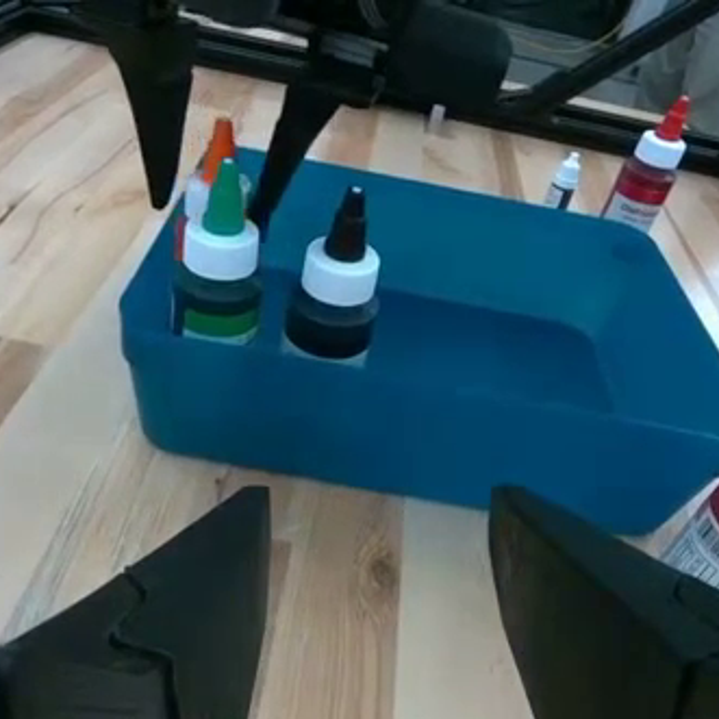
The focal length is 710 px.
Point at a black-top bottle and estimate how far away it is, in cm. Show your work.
Pixel: (329, 324)
Opposite edges: (323, 357), (357, 187)
Span in pixels = sqrt((357 - 323)^2 + (357 - 187)^2) = 173 px
Actual span ≈ 6.2 cm
Depth = focal length * actual span / span in pixels = 710 * 6.2 / 173 = 25.4 cm
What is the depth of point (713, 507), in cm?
23.0
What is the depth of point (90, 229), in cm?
43.0
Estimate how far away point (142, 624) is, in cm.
6.4
